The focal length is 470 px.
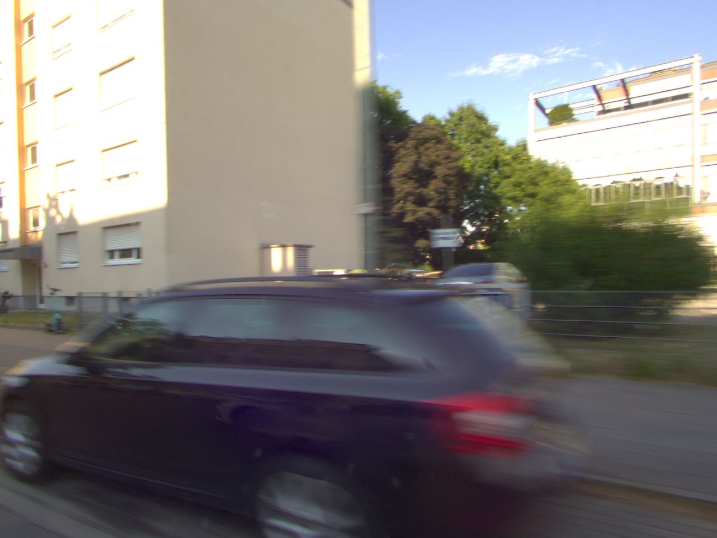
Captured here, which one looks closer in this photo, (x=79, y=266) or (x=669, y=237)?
(x=669, y=237)

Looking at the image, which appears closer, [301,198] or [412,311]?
[412,311]

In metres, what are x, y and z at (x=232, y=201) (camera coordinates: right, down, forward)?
(-4.76, -2.44, 17.59)

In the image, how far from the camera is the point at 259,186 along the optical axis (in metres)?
18.9

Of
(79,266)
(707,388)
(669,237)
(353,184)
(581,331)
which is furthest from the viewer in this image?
(353,184)

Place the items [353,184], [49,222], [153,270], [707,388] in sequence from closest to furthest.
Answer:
[707,388] < [153,270] < [49,222] < [353,184]

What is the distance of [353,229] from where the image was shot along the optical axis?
24779 millimetres

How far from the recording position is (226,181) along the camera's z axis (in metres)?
17.4

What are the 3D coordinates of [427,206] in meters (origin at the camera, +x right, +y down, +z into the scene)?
(4.05, -3.59, 28.66)

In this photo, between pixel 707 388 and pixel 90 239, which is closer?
pixel 707 388

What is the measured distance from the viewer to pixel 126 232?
16.6 metres

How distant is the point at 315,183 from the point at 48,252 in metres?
11.9

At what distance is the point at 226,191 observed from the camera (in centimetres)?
1738

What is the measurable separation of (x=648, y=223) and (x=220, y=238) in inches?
524

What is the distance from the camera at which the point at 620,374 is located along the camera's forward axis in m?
6.68

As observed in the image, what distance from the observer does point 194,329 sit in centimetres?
291

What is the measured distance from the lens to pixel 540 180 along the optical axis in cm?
3449

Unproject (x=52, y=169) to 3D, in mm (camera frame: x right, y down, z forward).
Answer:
(-12876, -4024, 19229)

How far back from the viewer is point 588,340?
869 centimetres

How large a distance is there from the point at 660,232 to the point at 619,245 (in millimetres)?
591

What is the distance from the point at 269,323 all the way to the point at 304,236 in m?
18.8

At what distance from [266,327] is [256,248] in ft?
54.4

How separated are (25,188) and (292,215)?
41.3 feet
